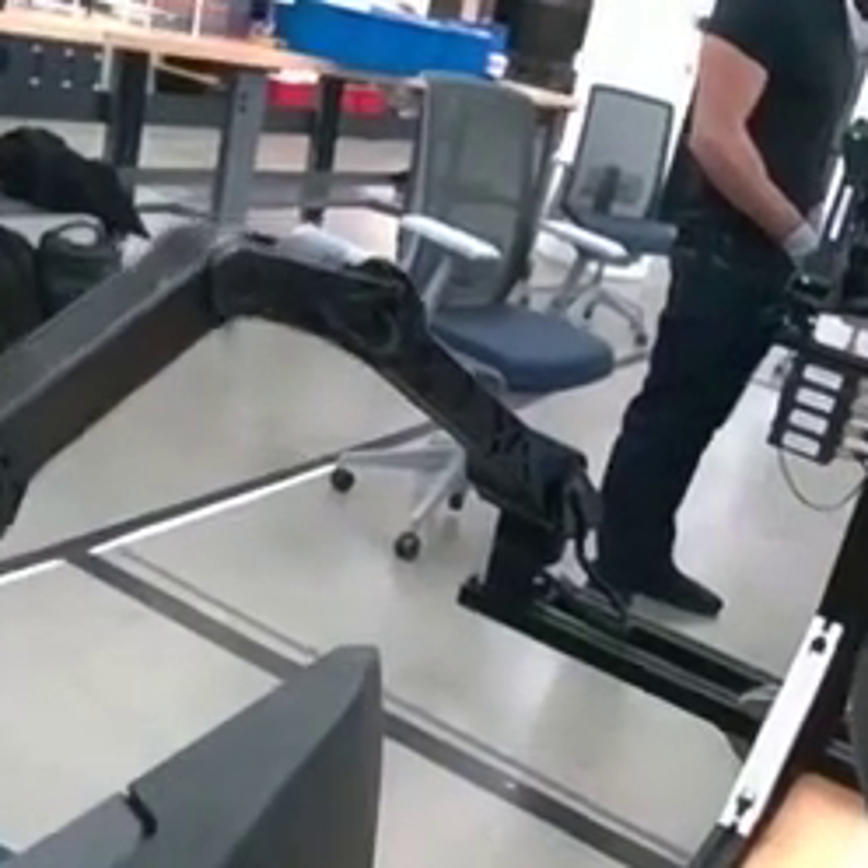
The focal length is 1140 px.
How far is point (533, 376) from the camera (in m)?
2.783
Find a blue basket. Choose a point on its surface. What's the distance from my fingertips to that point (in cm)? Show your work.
Where the fingertips would meet: pixel (636, 699), depth ~ 10.9 cm
Blue basket: pixel (386, 43), depth ~ 411.1 cm
Ahead = object depth - fingertip depth = 411.1 - 10.9 = 400.2 cm
Right of the fingertips ~ -51.5 cm
Down from the fingertips ~ -169.2 cm
Distance = sqrt(ahead**2 + right**2 + down**2) = sqrt(400.2**2 + (-51.5)**2 + (-169.2)**2) = 437.5 cm
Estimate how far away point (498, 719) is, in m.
2.297
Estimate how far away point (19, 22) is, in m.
2.988
